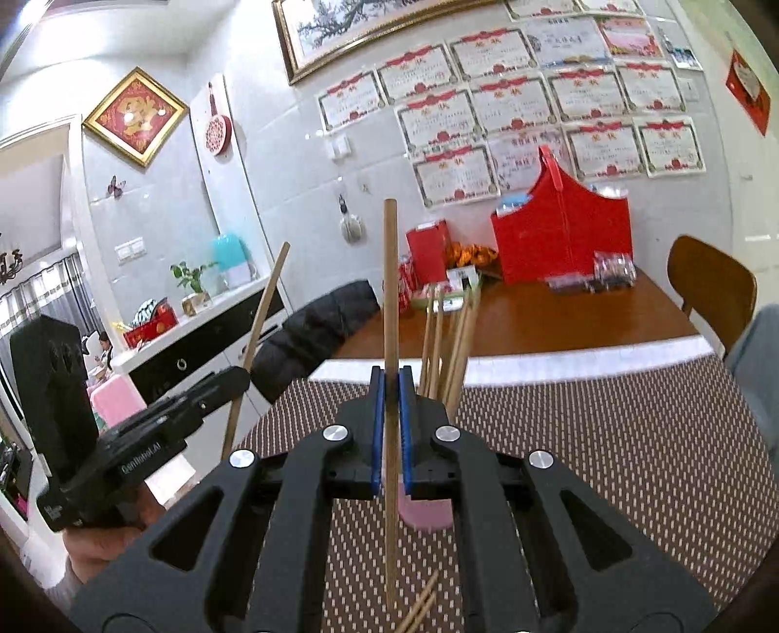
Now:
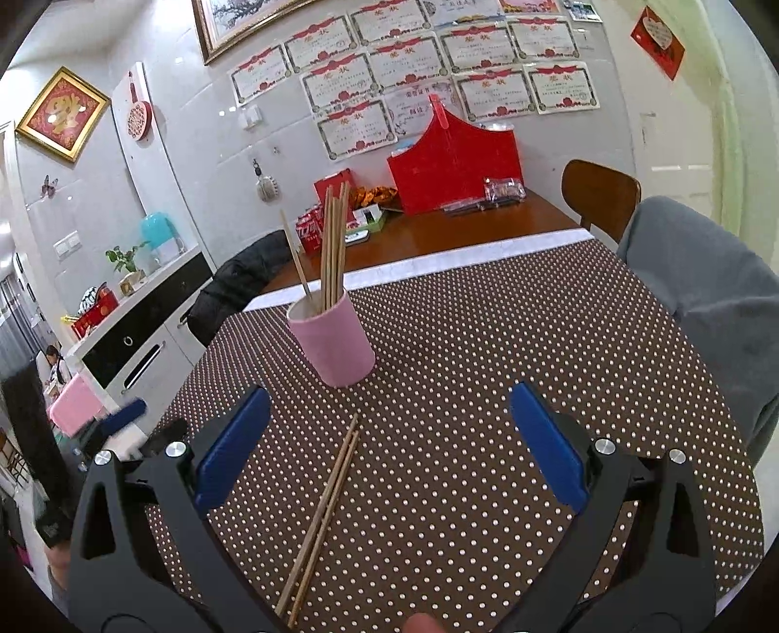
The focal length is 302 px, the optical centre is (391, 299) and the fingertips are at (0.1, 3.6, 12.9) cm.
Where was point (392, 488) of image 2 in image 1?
out of view
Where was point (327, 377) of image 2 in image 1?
[407, 510]
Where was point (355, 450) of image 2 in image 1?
[428, 613]
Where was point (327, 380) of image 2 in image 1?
[407, 515]
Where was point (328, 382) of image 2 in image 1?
[408, 519]
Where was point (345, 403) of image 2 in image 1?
[425, 552]
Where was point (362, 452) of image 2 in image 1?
[436, 617]
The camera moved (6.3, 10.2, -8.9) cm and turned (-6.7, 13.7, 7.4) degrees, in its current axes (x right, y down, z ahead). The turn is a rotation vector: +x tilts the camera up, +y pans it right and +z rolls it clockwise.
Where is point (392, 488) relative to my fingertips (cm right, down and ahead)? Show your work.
In image 1: out of view, so can't triangulate
Estimated depth ≈ 23.4 cm
Right of the camera ≈ 0.1 cm
Down from the camera ≈ 17.1 cm
From the fingertips = (right, down, depth) − fingertips = (0.1, 17.1, 23.4) − (0.1, 3.6, 12.9) = (0.0, 13.5, 10.5) cm
Is that point where the fingertips would close? no
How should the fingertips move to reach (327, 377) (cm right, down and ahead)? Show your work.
In image 1: (407, 510)
Lens distortion: too large to triangulate
Estimated depth ≈ 36.9 cm
Right of the camera ≈ -8.1 cm
Down from the camera ≈ 9.8 cm
From the fingertips = (right, down, depth) − fingertips = (-8.1, 9.8, 36.9) − (0.1, 3.6, 12.9) = (-8.2, 6.2, 24.0) cm
Is that point where the fingertips would close? no
